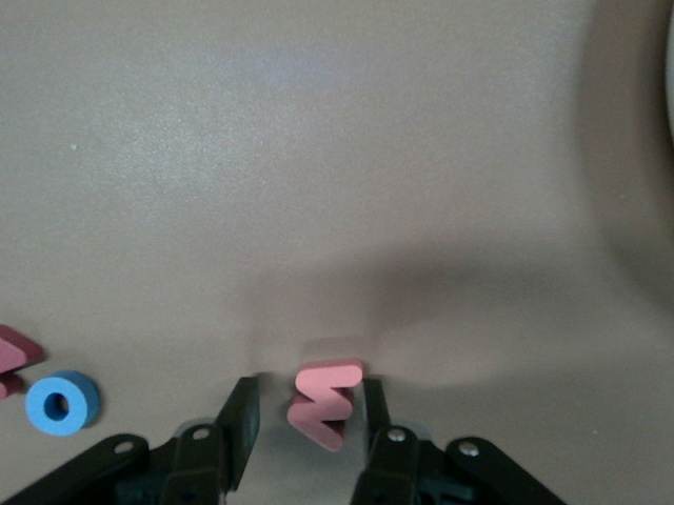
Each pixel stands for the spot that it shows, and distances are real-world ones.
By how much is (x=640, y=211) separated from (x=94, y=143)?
0.206 m

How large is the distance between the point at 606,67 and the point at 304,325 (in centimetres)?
14.3

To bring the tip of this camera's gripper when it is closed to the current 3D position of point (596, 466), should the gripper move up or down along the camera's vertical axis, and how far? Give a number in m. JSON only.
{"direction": "down", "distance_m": 0.024}

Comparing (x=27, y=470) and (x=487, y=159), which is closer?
(x=487, y=159)

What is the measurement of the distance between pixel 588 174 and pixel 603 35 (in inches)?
1.88

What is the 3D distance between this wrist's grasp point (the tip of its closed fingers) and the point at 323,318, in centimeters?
3.6

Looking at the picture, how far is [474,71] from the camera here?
14.6 centimetres

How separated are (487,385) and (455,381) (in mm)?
12

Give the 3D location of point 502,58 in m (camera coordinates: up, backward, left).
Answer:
(0.070, -0.145, -0.058)

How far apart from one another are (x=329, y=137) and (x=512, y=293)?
0.296 feet

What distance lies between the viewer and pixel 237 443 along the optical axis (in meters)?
0.128

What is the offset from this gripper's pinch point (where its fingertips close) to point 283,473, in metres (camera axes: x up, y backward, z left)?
(-0.031, -0.003, 0.012)

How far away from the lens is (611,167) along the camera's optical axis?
0.145m

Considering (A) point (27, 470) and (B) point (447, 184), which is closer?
(B) point (447, 184)

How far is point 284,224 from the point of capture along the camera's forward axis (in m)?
0.155

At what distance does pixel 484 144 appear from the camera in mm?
148

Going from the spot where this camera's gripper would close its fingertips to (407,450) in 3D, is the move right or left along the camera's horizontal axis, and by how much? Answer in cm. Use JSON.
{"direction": "right", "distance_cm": 2.9}

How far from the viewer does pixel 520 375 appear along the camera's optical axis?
0.157 m

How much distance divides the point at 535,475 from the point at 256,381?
117 millimetres

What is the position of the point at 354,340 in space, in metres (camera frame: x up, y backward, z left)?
(-0.034, -0.159, -0.006)

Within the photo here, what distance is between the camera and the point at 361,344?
159mm

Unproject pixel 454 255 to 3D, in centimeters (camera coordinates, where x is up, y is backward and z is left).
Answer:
(0.0, -15.3, -4.3)

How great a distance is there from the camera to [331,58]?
0.486 ft

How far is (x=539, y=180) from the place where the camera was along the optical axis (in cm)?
14.8

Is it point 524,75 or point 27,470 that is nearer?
point 524,75
